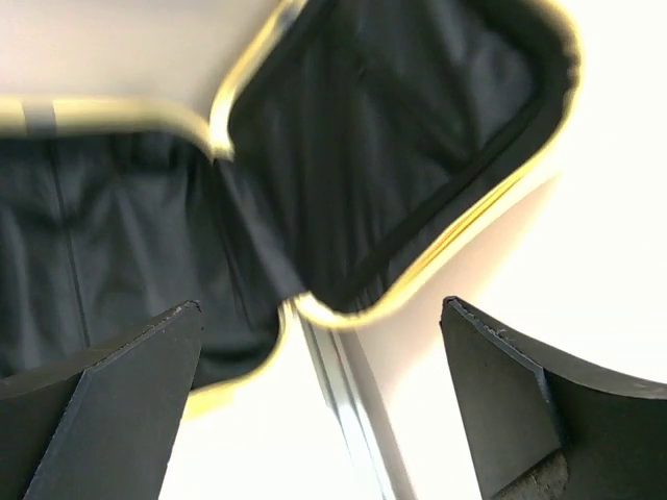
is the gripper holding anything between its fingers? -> No, there's nothing gripped between the fingers.
What's farther from the viewpoint: the spot at (x=495, y=141) or the luggage at (x=365, y=156)? Tell me briefly. -> The luggage at (x=365, y=156), by depth.
Is the camera closer to the spot at (x=384, y=117) than to the spot at (x=256, y=204)? Reply YES or NO. -> YES
how far away is the spot at (x=27, y=314) from the camera in this shot
Tell me briefly. -> 45.7 cm from the camera.
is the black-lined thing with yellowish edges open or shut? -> It's open, with the lining showing.
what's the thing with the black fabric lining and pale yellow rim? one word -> Suitcase
What is the direct line distance between the spot at (x=124, y=360) and the luggage at (x=365, y=156)? Tell me briefly. -> Just about 40.7 cm.
